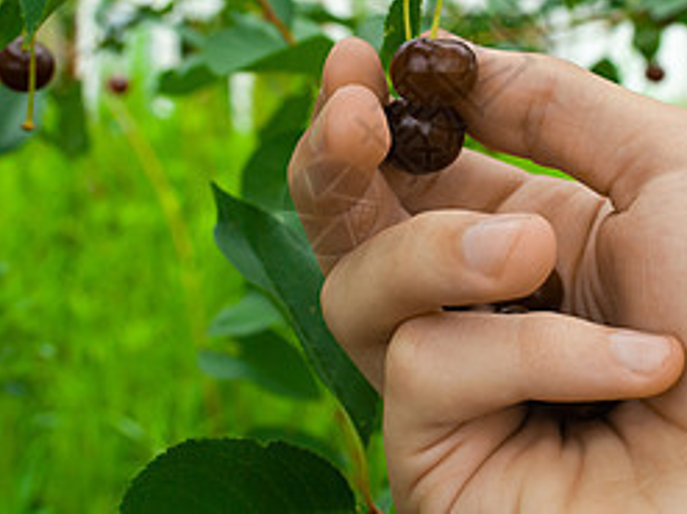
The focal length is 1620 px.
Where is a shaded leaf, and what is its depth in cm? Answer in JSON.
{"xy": [293, 295], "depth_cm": 38.8}
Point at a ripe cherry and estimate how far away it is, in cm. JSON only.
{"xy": [435, 70], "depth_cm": 34.2}
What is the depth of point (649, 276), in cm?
35.3
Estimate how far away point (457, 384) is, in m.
0.334
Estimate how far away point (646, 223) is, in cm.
35.7
